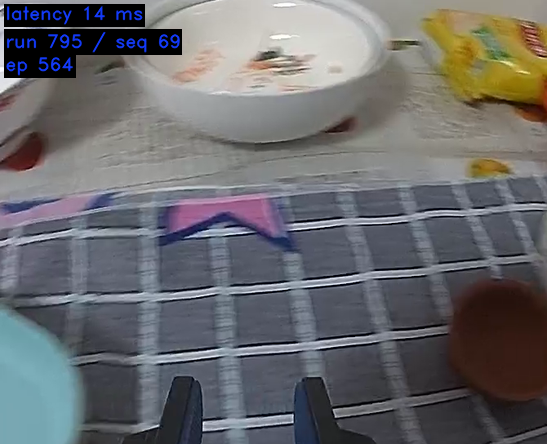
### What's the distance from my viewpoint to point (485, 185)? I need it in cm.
approximately 34.1 cm

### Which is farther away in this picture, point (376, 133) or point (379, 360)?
point (376, 133)

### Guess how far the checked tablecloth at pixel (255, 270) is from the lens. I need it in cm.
approximately 29.3 cm

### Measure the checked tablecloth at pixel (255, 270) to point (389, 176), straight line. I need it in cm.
approximately 11.9 cm

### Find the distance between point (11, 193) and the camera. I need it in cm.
approximately 33.4 cm

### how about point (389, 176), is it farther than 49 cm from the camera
no

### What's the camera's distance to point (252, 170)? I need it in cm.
approximately 34.3 cm

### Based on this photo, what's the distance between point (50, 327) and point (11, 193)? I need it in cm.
approximately 13.0 cm

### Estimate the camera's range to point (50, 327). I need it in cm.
approximately 25.9 cm

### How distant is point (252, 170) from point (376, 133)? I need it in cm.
approximately 11.2 cm

